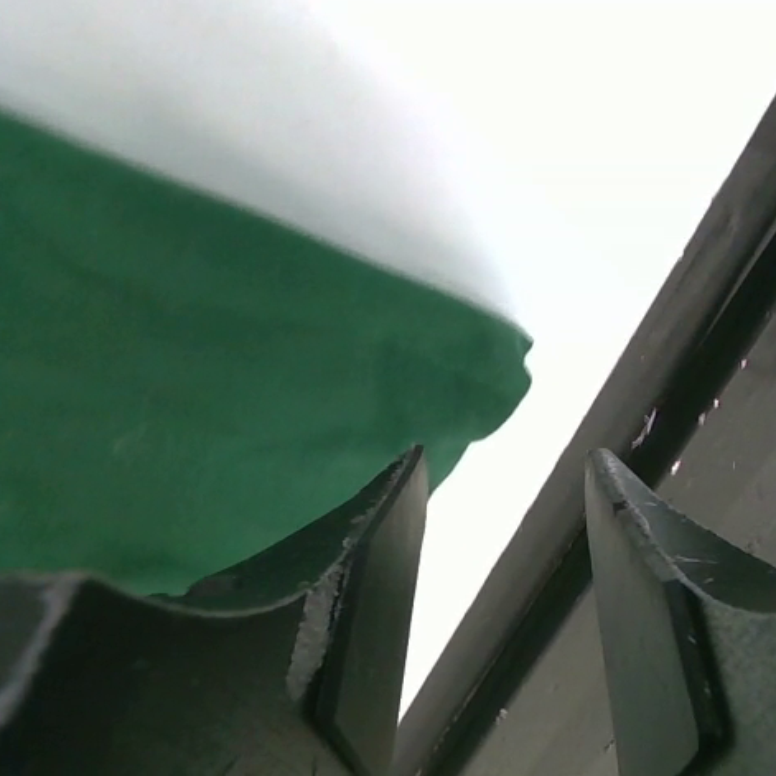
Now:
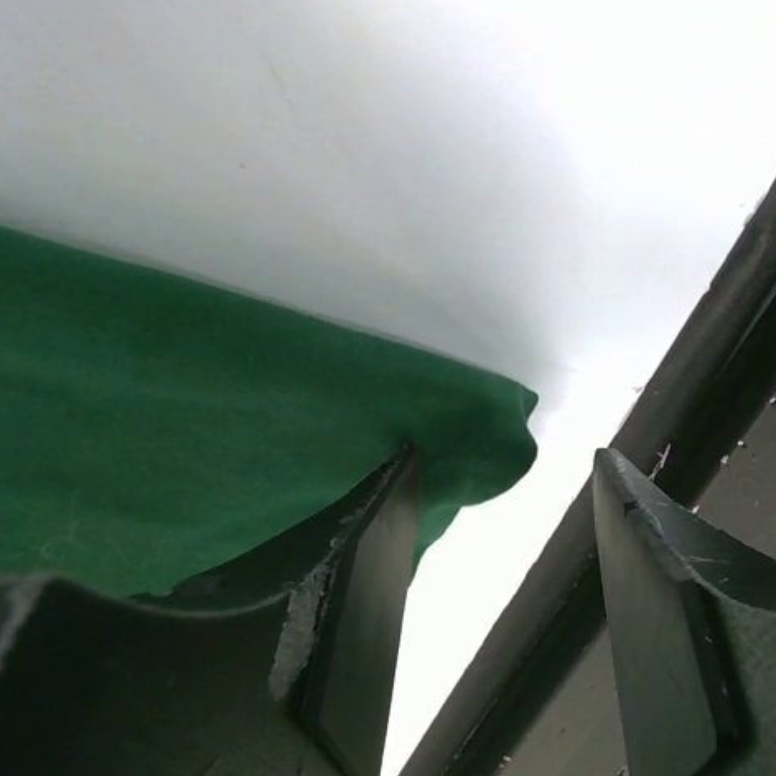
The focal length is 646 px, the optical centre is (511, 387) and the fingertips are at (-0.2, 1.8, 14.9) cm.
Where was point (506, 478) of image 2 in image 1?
[506, 411]
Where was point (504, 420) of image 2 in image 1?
[505, 355]
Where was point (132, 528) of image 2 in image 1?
[190, 432]
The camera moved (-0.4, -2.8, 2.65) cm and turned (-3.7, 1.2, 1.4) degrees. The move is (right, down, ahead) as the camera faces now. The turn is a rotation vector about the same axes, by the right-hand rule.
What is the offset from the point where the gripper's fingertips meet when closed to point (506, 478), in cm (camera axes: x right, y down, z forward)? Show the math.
Match in image 1: (506, 411)
Lens distortion: small
Without the rotation = (506, 411) rotated by (3.7, -1.2, -1.4) degrees = (493, 370)
Parallax in y = 370 − 478 = -108 px
Pixels from centre = 370 − 387 = -17 px
Depth = (focal length × move down − pixels from centre × move ahead) / parallax = (646 × (-2.8) − (-17) × 2.65) / (-108) = (-1808.8 − (-45.05)) / (-108) = -1763.75 / (-108) = 16.3 cm
Right of the camera = (x − centre x) × depth / focal length = (506 − 511) × 16.3 / 646 = -0.1 cm
Down from the camera = (y − centre y) × depth / focal length = (478 − 387) × 16.3 / 646 = 2.3 cm
From the fingertips = (right, down, depth) − fingertips = (-0.1, 2.3, 16.3) − (-0.2, 1.8, 14.9) = (0.1, 0.5, 1.4) cm
Between the fingers? maybe
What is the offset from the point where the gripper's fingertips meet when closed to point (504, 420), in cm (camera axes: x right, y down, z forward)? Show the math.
Match in image 1: (505, 355)
Lens distortion: small
Without the rotation = (505, 355) rotated by (3.7, -1.2, -1.4) degrees = (490, 313)
Parallax in y = 313 − 420 = -107 px
Pixels from centre = 313 − 387 = -74 px
Depth = (focal length × move down − pixels from centre × move ahead) / parallax = (646 × (-2.8) − (-74) × 2.65) / (-107) = (-1808.8 − (-196.1)) / (-107) = -1612.7 / (-107) = 15.1 cm
Right of the camera = (x − centre x) × depth / focal length = (504 − 511) × 15.1 / 646 = -0.2 cm
Down from the camera = (y − centre y) × depth / focal length = (420 − 387) × 15.1 / 646 = 0.8 cm
From the fingertips = (right, down, depth) − fingertips = (-0.2, 0.8, 15.1) − (-0.2, 1.8, 14.9) = (0.0, -1.0, 0.2) cm
Between the fingers? maybe
